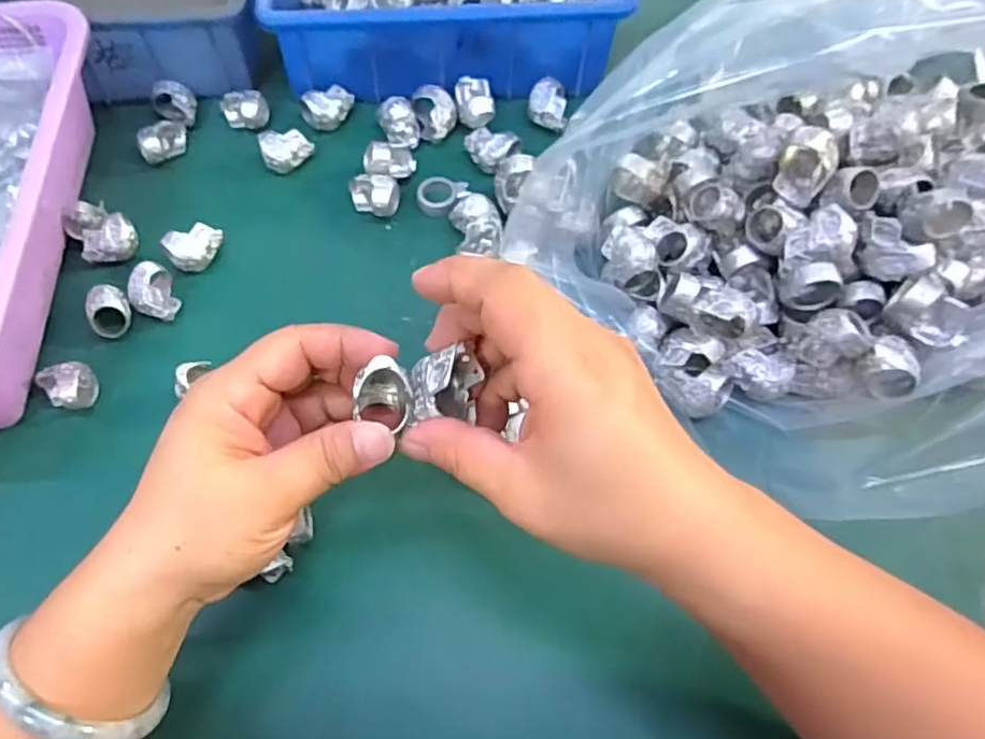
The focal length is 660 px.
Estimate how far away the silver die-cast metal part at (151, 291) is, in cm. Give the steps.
Opposite edges: (154, 261), (154, 319)
Physical span ≈ 3.6 cm
Span in the image = 319 − 261 = 58 px
Depth = focal length × physical span / span in the image = 660 × 3.6 / 58 = 41.0 cm
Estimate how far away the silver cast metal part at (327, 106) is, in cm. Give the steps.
Opposite edges: (300, 104), (354, 104)
Physical span ≈ 3.9 cm
Span in the image = 354 − 300 = 54 px
Depth = focal length × physical span / span in the image = 660 × 3.9 / 54 = 47.7 cm
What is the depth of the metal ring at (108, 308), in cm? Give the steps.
Opposite edges: (108, 284), (108, 340)
Physical span ≈ 3.4 cm
Span in the image = 340 − 284 = 56 px
Depth = focal length × physical span / span in the image = 660 × 3.4 / 56 = 40.1 cm
